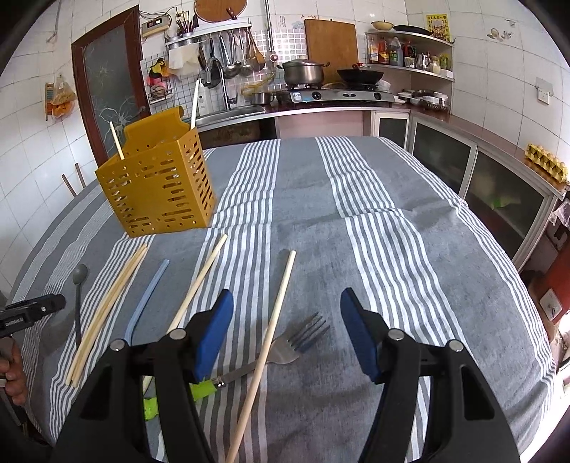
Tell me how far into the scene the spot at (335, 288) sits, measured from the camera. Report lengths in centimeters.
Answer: 19.3
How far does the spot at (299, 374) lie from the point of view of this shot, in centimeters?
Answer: 13.7
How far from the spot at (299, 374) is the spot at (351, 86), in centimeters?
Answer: 155.0
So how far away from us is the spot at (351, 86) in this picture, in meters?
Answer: 1.164
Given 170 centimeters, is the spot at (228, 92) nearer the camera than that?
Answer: yes
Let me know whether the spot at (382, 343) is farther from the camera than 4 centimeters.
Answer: yes
